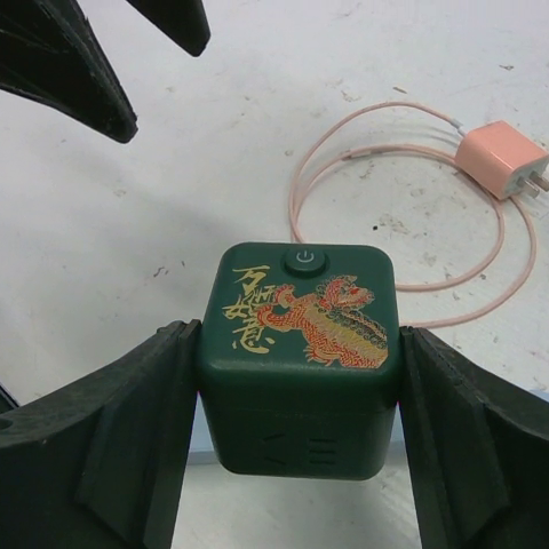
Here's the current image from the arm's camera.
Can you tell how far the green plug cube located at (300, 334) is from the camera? It's roughly 13.2 cm from the lens.
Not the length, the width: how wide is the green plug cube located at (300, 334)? I'd estimate 5.2 cm.
